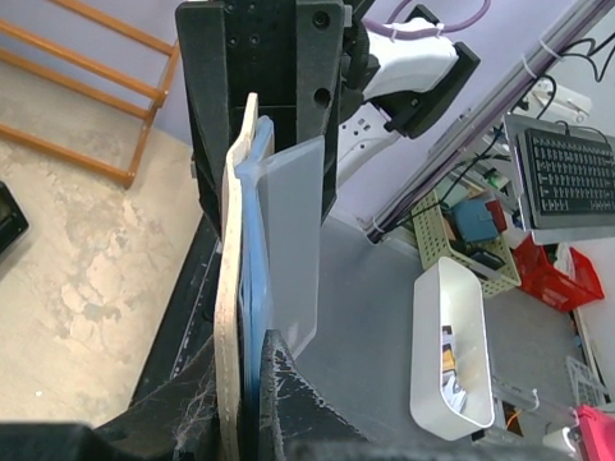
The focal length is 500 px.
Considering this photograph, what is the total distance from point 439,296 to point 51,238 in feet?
2.097

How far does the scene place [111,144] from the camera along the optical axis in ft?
2.677

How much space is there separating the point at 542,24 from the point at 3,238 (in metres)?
0.815

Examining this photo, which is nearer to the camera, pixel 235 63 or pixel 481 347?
pixel 235 63

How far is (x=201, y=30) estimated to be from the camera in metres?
0.219

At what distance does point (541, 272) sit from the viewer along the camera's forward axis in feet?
10.003

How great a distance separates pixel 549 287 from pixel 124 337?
3073 mm

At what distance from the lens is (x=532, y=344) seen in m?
2.797

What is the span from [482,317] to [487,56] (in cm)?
44.8

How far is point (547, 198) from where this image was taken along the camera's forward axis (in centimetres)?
75.3

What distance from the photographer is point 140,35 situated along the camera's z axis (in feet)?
2.520

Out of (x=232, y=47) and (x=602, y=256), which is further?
(x=602, y=256)

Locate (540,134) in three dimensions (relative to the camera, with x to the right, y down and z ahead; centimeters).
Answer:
(34.7, -14.2, 77.0)

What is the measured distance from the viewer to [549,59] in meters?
0.772

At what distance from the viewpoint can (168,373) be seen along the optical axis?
0.620 meters

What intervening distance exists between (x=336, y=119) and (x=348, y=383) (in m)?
0.586

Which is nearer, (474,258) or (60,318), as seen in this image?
(60,318)

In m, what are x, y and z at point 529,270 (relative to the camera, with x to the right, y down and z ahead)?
(1.353, 0.246, 3.096)

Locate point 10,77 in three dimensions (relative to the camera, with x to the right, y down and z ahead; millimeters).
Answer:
(-482, -249, 787)

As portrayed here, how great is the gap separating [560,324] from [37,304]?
3.210 metres

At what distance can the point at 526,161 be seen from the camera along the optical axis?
730mm

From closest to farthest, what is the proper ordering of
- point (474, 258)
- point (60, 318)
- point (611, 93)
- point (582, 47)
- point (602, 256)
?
1. point (60, 318)
2. point (582, 47)
3. point (474, 258)
4. point (611, 93)
5. point (602, 256)

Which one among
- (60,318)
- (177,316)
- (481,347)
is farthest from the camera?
(481,347)
